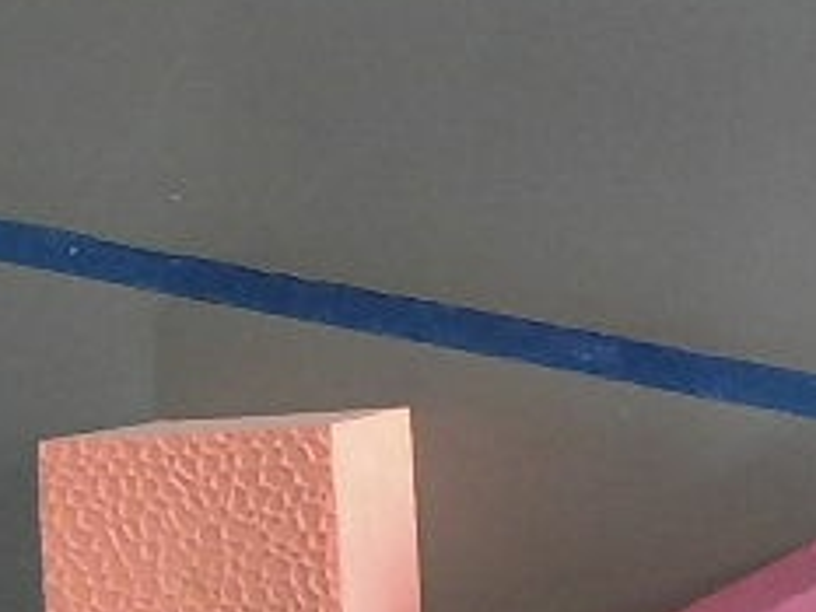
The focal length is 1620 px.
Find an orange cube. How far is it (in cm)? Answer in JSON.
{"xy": [232, 599], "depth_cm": 31.1}
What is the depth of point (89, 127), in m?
0.38
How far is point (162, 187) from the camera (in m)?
0.38
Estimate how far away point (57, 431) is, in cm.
37.8
